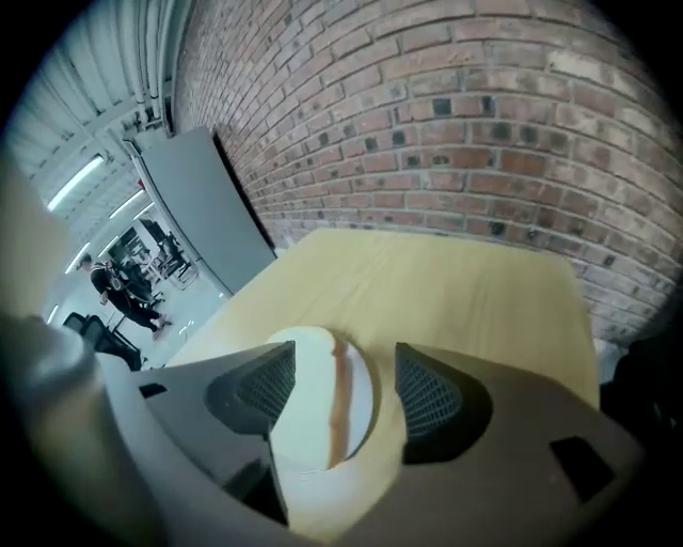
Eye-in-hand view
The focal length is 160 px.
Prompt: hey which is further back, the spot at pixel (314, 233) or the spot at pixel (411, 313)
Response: the spot at pixel (314, 233)

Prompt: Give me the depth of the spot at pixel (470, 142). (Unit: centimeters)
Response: 25.9 centimeters

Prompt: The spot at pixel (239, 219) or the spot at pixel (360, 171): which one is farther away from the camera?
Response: the spot at pixel (239, 219)

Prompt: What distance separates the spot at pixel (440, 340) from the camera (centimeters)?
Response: 15.8 centimeters

